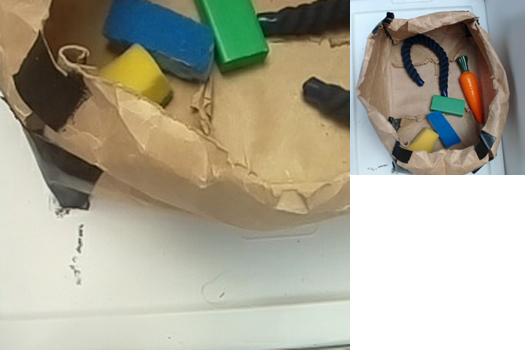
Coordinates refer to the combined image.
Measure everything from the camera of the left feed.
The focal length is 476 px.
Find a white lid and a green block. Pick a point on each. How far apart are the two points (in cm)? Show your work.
White lid: pixel (276, 271), depth ≈ 28.6 cm
Green block: pixel (228, 13), depth ≈ 28.0 cm
Difference across the image ≈ 15.7 cm
Depth difference = 28.6 - 28.0 = 0.6 cm
Distance = √(difference across the image² + depth difference²) = √(15.7² + 0.6²) = 15.7 cm
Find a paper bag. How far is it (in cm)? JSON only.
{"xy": [232, 178], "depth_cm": 17.8}
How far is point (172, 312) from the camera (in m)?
0.286
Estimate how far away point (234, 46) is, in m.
0.279
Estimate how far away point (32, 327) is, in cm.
28.6
